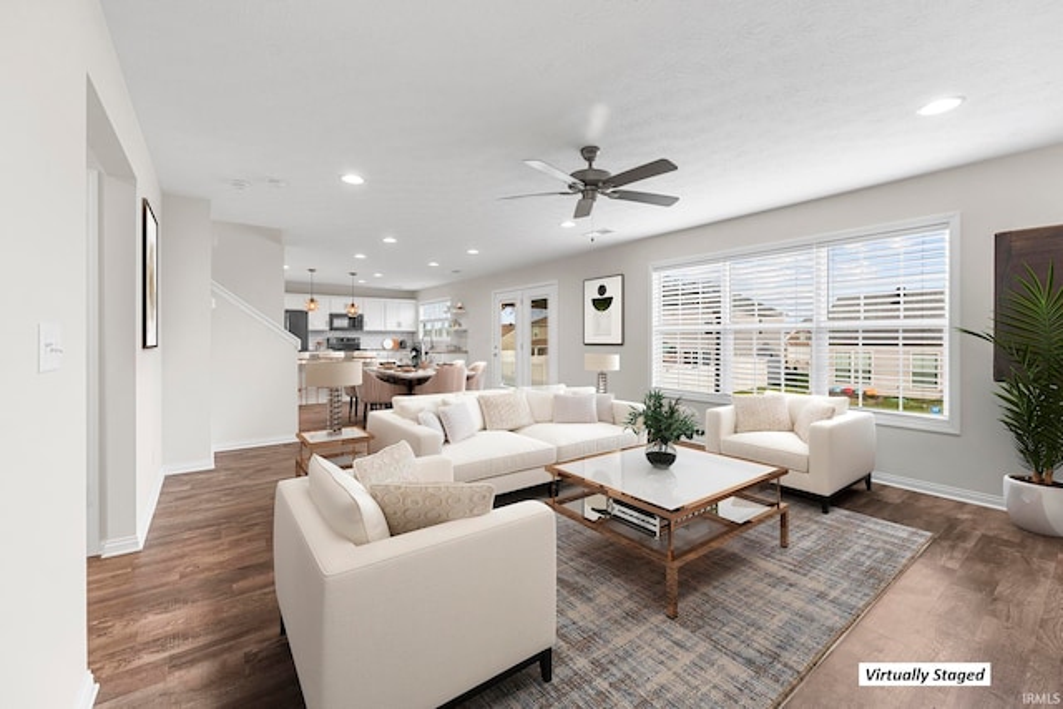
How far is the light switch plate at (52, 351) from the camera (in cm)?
124.4
